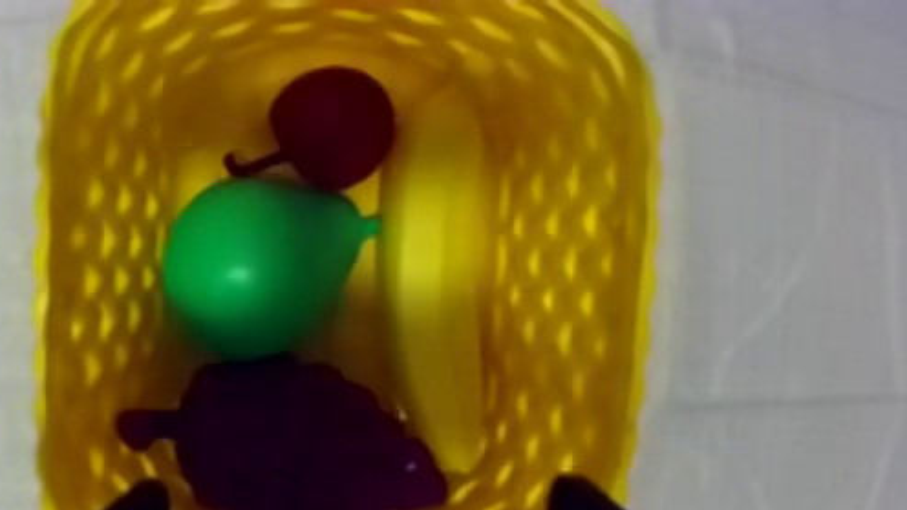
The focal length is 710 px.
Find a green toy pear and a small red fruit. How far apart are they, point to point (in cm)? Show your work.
Green toy pear: pixel (245, 276), depth ~ 22.4 cm
Small red fruit: pixel (333, 125), depth ~ 23.7 cm
Difference across the image ~ 6.1 cm
Depth difference = 23.7 - 22.4 = 1.3 cm
Total distance = sqrt(difference across the image**2 + depth difference**2) = sqrt(6.1**2 + 1.3**2) = 6.2 cm
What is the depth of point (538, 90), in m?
0.232
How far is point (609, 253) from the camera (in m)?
0.220
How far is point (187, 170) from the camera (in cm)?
25.3
